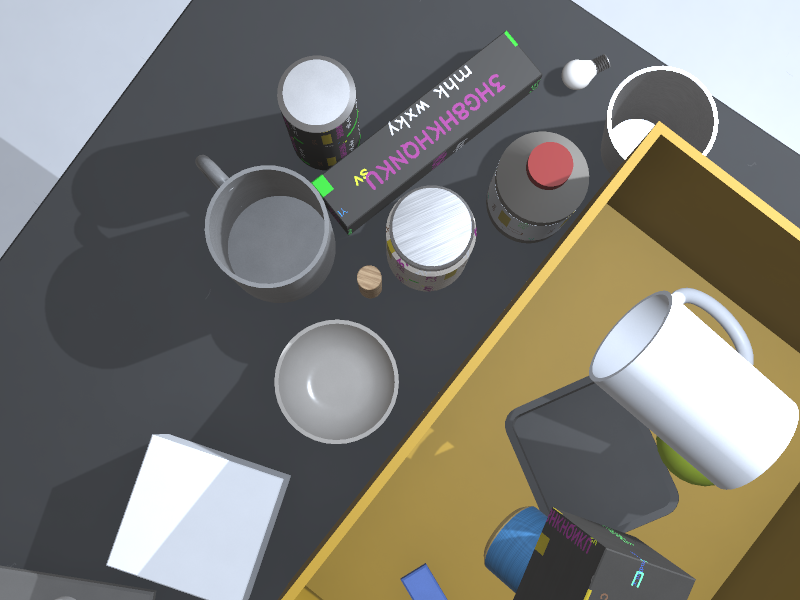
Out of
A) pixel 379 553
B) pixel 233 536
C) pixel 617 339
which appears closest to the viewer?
pixel 617 339

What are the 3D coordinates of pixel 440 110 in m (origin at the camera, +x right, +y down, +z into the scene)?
(0.030, -0.141, 0.942)

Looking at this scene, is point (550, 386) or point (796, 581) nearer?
point (796, 581)

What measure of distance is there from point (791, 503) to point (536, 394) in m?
0.203

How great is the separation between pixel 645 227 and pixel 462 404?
192mm

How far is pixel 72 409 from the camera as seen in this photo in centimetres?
95.6

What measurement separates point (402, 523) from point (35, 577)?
0.273 meters

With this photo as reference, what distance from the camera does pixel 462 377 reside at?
2.431 feet

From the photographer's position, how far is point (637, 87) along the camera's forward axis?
0.911 m

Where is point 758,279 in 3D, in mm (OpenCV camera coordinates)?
(247, -14, 872)

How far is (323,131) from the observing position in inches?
33.33

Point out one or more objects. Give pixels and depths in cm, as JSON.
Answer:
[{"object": "mug", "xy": [268, 231], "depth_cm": 96.7}, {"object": "bottle", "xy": [536, 187], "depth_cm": 85.0}]

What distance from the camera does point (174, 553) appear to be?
880 millimetres

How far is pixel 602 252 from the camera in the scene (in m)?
0.968

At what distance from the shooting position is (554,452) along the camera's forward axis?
0.895m

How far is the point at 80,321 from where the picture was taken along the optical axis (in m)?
0.963

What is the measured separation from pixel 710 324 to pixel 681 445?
0.218 meters

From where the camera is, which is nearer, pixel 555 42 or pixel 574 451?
pixel 574 451
